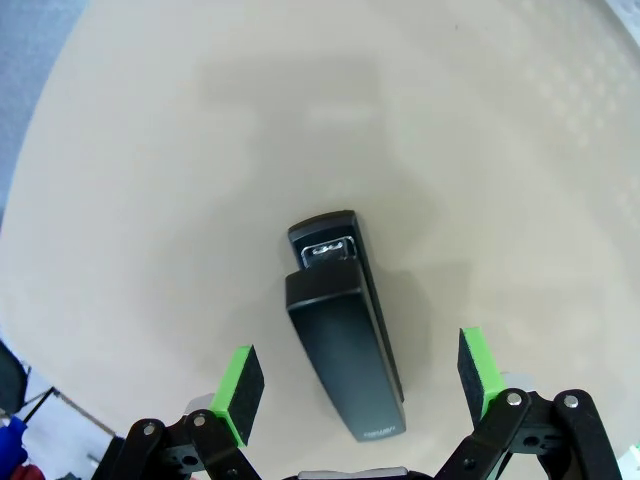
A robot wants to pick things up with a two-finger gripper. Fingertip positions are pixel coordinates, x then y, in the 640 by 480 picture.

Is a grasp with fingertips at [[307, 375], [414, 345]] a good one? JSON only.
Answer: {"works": true}

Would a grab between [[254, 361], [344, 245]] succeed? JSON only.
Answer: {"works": false, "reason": "slips"}

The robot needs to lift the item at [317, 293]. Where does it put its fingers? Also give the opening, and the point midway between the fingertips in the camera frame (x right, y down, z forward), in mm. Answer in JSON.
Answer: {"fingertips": [[304, 366], [410, 340]], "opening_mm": 50, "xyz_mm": [16, 50, 161]}

